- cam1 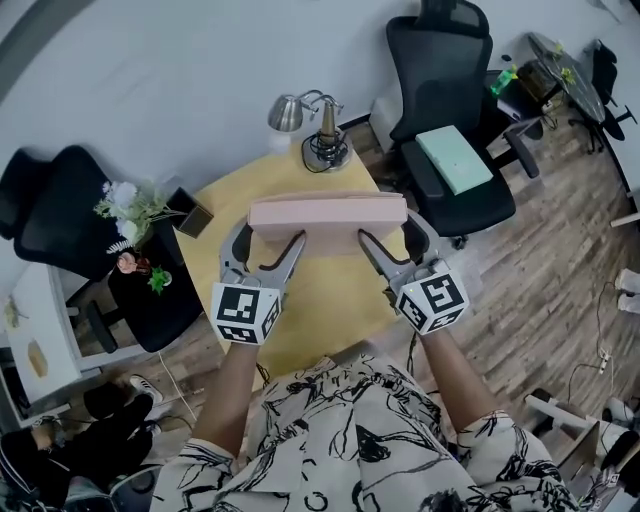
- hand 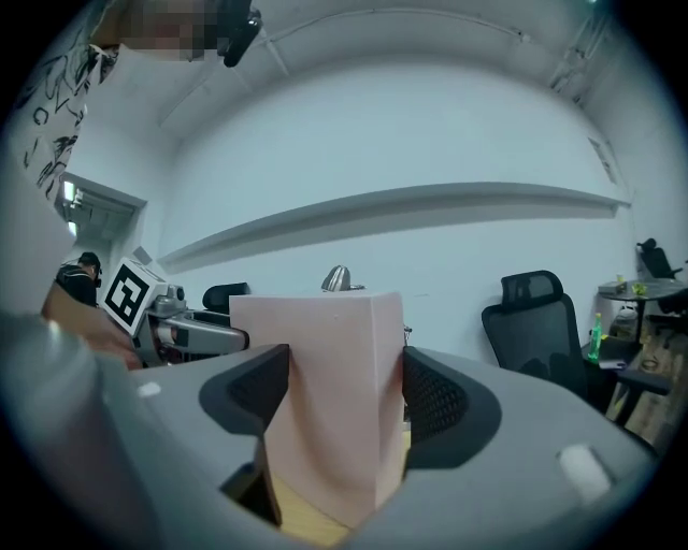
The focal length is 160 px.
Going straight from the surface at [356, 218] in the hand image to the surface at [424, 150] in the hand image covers 49.9 cm.
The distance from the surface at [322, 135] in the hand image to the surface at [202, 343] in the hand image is 105.7 cm.
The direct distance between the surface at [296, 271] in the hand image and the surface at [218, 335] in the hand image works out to 77.7 cm.
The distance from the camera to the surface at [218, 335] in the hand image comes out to 12.6 cm.
